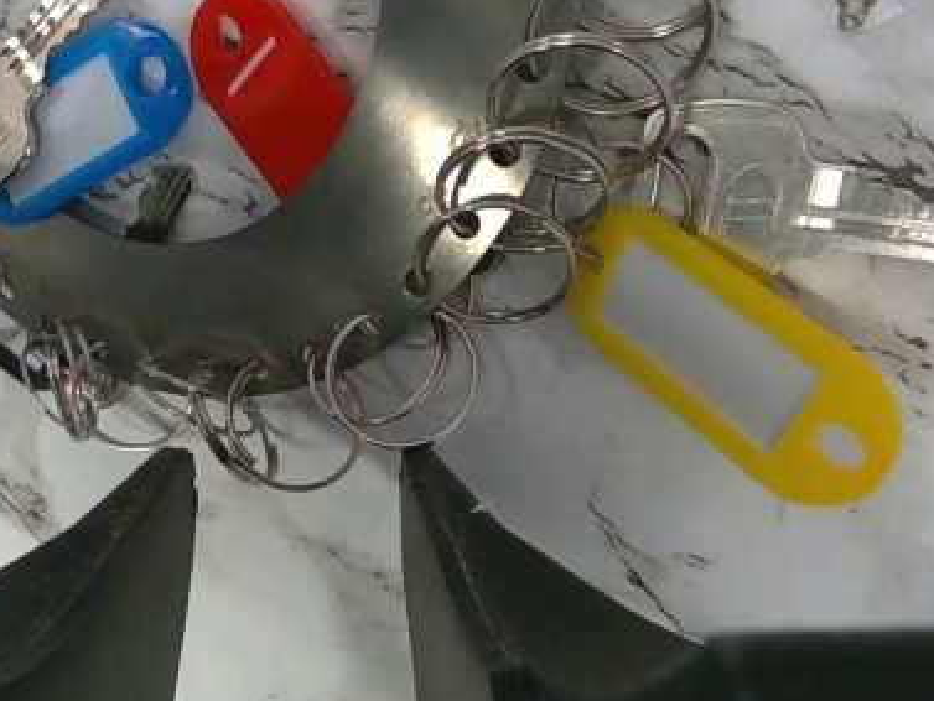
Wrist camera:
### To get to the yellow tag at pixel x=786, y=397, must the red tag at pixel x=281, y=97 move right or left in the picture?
Right

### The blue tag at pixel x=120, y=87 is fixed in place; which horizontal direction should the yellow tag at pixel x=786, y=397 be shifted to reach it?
Left

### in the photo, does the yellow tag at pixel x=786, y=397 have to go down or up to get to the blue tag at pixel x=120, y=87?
Up

